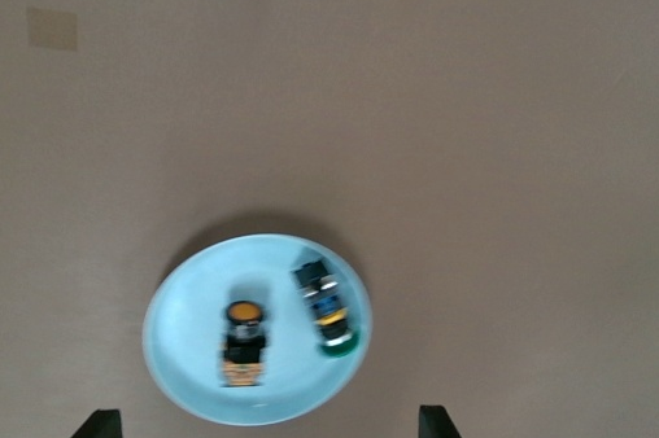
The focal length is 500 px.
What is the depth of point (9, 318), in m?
0.392
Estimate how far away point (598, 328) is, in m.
0.506
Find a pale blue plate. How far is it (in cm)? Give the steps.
Pixel: (244, 267)
Opposite edges: (145, 358), (369, 302)
Size in pixels = sqrt((369 - 145)**2 + (358 - 302)**2) = 231 px
Physical size ~ 18.8 cm
Distance from the camera = focal length * physical size / size in pixels = 500 * 18.8 / 231 = 40.7 cm
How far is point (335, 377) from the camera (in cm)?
45.4
